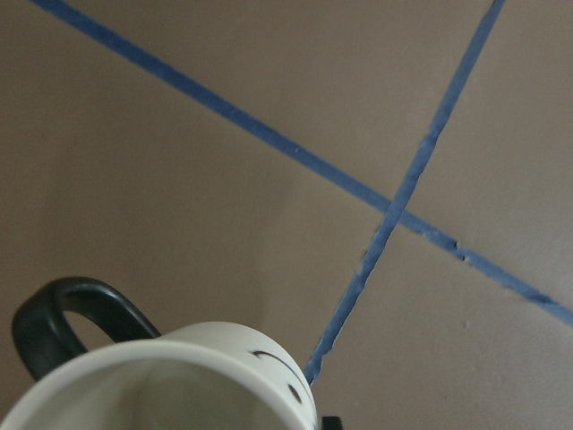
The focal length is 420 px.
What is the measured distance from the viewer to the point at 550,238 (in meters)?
0.29

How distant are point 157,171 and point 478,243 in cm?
21.3

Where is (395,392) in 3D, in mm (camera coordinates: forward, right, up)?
(265, 69, -112)

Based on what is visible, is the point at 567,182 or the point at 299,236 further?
the point at 567,182

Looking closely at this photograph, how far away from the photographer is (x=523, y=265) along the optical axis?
28.7cm

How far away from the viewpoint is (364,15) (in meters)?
0.27

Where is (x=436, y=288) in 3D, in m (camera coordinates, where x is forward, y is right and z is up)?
(0.273, 0.099, -0.047)

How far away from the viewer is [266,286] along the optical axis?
251 mm

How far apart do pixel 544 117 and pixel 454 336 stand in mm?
167

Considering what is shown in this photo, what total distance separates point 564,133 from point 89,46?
1.049 feet

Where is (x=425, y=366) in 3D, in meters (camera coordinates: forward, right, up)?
(0.270, 0.090, -0.097)

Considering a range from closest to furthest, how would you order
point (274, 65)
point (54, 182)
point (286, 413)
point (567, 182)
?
point (286, 413) → point (54, 182) → point (274, 65) → point (567, 182)

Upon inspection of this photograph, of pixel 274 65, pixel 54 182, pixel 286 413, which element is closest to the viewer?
pixel 286 413

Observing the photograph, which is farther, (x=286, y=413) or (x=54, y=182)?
(x=54, y=182)

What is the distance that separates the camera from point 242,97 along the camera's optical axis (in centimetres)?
25.2

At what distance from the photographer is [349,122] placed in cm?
26.5

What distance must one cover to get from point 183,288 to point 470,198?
19.5 cm

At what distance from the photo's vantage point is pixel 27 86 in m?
0.23

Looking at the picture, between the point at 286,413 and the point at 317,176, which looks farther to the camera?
the point at 317,176

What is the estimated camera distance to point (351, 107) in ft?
0.87

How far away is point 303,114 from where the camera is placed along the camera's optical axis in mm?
259

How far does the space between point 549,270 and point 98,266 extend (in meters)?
0.30

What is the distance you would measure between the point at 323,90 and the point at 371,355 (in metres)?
0.17
